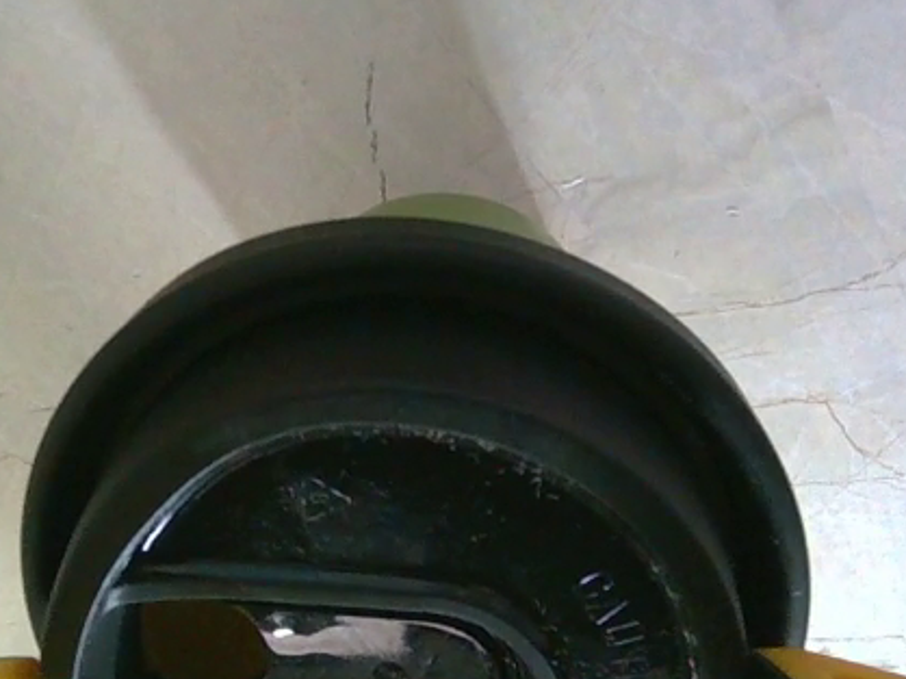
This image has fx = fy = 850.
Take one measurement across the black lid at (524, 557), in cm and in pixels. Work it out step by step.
True span: about 8.8 cm
Edge pixels: (24, 557), (805, 557)
Span in the image = 805 - 24 = 781 px
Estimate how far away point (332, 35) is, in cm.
17.7
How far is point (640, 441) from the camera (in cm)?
8.2
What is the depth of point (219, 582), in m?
0.084
